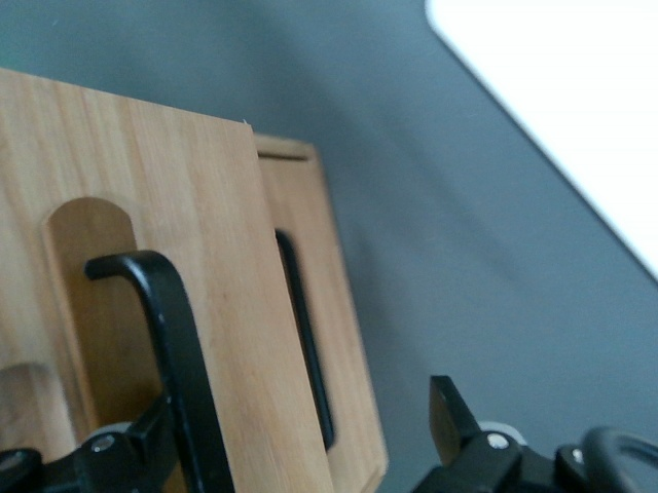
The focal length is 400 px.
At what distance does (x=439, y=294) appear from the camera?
360 mm

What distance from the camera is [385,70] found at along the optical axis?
35.1 centimetres

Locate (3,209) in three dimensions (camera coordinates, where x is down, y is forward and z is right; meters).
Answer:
(-0.013, 0.129, -0.109)

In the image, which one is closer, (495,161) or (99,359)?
(99,359)

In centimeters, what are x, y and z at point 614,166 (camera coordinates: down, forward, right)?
(-5.8, 28.3, 20.3)

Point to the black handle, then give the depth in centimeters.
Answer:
(170, 329), 12.0 centimeters

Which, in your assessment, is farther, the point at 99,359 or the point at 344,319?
the point at 344,319

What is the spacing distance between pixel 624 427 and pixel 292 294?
279 mm

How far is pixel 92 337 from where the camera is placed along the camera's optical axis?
13.2 cm

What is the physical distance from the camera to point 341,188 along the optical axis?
1.278ft

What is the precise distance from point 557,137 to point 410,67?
13.3 centimetres

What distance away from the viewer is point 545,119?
299 mm

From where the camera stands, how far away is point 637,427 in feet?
0.993

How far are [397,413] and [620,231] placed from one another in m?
0.257

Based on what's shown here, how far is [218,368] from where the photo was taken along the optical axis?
0.178 meters

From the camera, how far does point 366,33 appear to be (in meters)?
0.353

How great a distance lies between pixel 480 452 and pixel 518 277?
0.865 feet

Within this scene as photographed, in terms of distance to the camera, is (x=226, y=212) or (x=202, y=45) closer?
(x=226, y=212)
